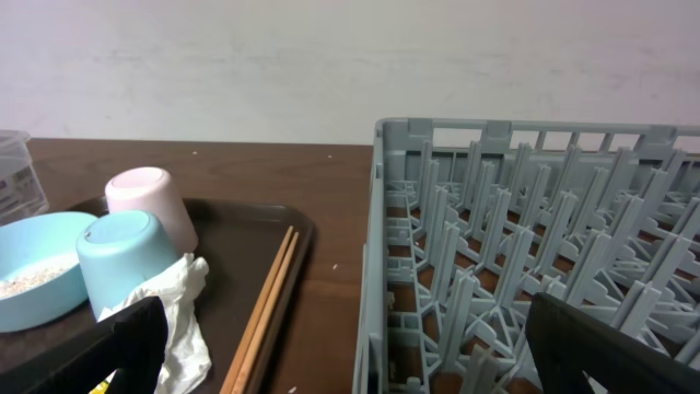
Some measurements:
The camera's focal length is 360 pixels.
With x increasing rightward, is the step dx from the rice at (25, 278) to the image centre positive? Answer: Yes
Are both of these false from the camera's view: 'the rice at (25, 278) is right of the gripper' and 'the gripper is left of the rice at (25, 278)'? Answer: Yes
